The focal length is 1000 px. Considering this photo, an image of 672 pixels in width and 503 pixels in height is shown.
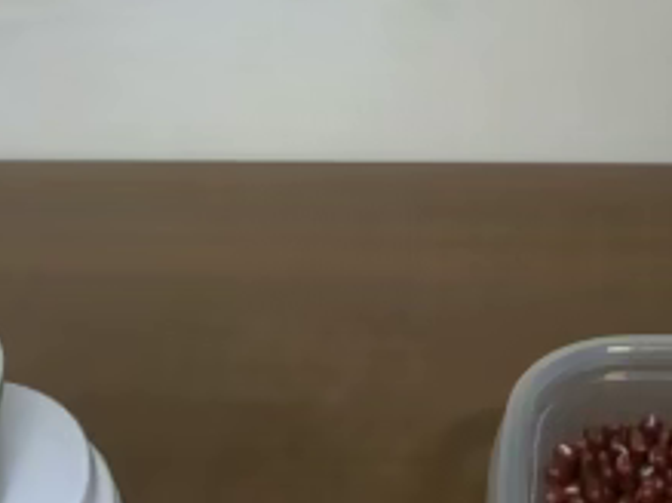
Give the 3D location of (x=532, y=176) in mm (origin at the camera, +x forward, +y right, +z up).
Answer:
(599, 120, 45)

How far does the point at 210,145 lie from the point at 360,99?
107 millimetres

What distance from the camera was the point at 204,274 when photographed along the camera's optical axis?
526mm

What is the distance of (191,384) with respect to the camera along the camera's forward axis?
438mm

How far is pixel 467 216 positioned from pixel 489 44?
0.351 ft

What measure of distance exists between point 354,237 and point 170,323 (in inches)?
4.64

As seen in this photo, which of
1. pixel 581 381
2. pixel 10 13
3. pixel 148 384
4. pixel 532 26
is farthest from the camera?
pixel 10 13

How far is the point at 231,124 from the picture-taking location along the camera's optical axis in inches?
25.54

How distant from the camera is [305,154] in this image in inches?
25.47

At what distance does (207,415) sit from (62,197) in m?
0.263

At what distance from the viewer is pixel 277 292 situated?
1.647 ft

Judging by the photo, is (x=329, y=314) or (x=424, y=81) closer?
(x=329, y=314)

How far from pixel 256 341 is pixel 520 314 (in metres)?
0.123

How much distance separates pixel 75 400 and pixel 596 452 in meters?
0.238

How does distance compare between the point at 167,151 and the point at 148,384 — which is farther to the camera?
the point at 167,151

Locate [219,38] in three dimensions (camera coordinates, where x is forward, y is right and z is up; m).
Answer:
(0.622, -0.070, 0.130)

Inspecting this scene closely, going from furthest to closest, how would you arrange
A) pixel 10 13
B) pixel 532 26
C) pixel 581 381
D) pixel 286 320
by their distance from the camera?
pixel 10 13
pixel 532 26
pixel 286 320
pixel 581 381

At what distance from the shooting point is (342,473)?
0.376m

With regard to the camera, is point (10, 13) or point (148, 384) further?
point (10, 13)

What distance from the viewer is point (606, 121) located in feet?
1.945

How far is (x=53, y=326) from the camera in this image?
0.495 metres

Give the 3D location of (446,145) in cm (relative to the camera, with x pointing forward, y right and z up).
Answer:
(62.3, 7.0, 6.6)

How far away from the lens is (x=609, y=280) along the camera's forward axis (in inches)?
19.03
